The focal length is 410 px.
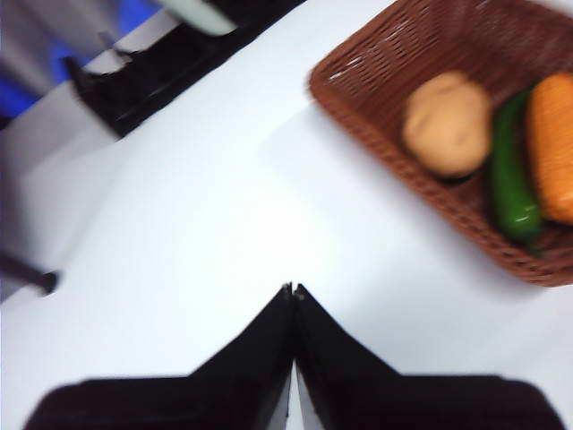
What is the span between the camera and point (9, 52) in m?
0.599

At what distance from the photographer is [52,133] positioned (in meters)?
0.638

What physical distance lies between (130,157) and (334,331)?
1.694 ft

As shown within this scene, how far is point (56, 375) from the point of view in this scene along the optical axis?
418mm

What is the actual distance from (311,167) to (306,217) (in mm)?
62

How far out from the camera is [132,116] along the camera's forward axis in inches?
21.78

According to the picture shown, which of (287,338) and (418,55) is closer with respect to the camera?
(287,338)

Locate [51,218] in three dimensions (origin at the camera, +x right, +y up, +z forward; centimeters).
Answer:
(-31.9, -0.3, 54.0)

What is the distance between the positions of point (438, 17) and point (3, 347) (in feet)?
1.931

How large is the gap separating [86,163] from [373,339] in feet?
1.521

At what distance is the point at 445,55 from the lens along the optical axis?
1.413ft

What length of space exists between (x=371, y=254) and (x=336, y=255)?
3.2 centimetres

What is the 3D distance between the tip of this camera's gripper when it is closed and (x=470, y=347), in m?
0.229

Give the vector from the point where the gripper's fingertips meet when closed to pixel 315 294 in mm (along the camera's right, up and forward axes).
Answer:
(20, -44, 234)

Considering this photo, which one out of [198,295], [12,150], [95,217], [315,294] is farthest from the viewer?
[12,150]

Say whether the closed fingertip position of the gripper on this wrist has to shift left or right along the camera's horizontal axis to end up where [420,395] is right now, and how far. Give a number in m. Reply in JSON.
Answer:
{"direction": "right", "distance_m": 0.017}

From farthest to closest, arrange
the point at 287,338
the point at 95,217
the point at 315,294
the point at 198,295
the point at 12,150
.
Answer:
the point at 12,150 > the point at 95,217 > the point at 198,295 > the point at 315,294 > the point at 287,338

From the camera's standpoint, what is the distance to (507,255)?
27.2cm

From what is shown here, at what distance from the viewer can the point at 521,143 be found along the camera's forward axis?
33.8 cm

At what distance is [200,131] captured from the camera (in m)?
0.526

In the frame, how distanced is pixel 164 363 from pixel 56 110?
0.495m

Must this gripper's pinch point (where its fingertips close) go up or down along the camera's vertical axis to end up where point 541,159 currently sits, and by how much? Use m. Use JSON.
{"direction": "up", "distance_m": 0.068}

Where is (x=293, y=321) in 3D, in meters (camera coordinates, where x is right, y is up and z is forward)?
(0.000, -0.027, 0.106)

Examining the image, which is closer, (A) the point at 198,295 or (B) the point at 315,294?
(B) the point at 315,294

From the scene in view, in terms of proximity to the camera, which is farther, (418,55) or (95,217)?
(95,217)

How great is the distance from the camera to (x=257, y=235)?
0.419 meters

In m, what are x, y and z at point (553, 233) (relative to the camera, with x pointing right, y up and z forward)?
(0.201, -0.014, 0.316)
